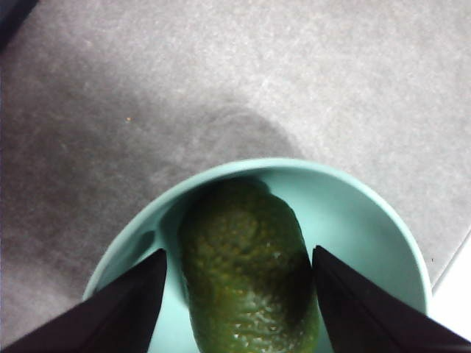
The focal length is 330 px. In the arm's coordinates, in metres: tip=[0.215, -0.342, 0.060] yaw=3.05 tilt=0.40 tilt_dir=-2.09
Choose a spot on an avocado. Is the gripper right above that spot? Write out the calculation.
Avocado: pixel (246, 271)
Spot straight below the gripper: (243, 257)
Gap right in the image ≈ -0.003 m
Gap up in the image ≈ 0.001 m
Image right, in the arm's axes = (cos(yaw), sin(yaw)) = (cos(3.05), sin(3.05)) = (-0.996, 0.091)
Image up, in the arm's axes = (-sin(yaw), cos(yaw)) = (-0.091, -0.996)
Move = gap right · image right + gap up · image up = -0.003 · (-0.996, 0.091) + 0.001 · (-0.091, -0.996) = (0.003, -0.001) m
Target = tip + move = (0.215, -0.342) + (0.003, -0.001) = (0.218, -0.343) m
Distance to move = √(0.003² + (-0.001)²) = 0.003 m
Lined up (within 0.02 m)? 0.003 < 0.02, so yes
